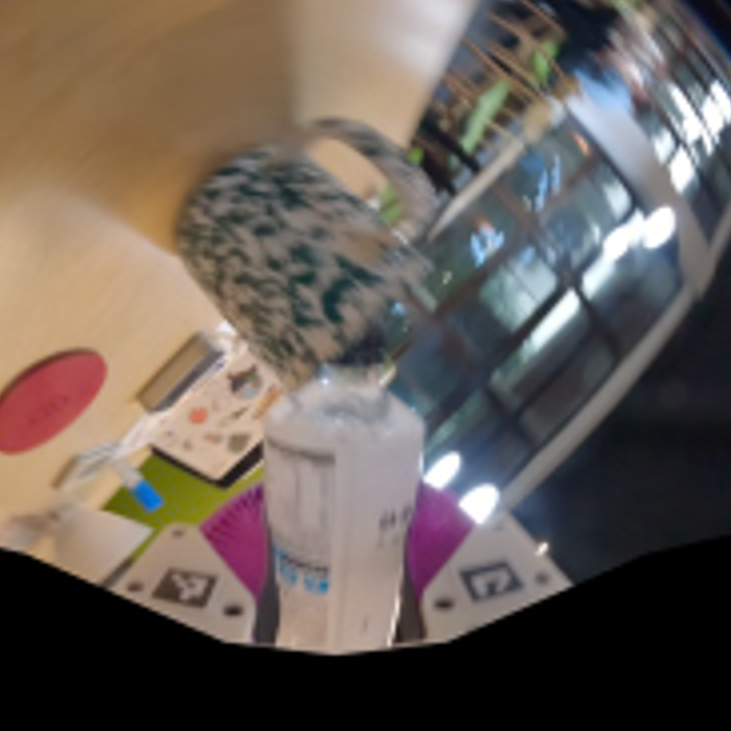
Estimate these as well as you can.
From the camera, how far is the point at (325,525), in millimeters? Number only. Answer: 98
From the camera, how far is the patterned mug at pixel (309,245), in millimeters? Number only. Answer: 131
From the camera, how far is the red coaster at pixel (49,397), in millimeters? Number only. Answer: 146
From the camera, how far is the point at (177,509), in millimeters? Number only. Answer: 1037
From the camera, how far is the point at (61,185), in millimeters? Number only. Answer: 68
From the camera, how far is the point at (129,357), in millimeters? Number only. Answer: 220
